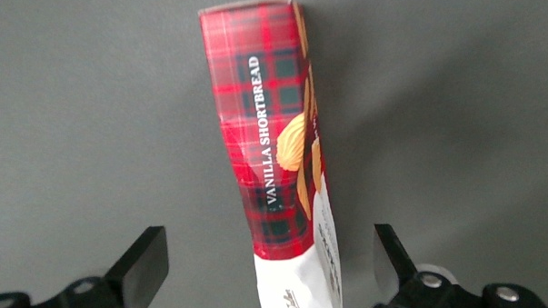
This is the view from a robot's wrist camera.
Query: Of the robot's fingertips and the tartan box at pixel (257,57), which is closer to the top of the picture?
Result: the tartan box at pixel (257,57)
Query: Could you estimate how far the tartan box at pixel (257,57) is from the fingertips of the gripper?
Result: 3.1 inches
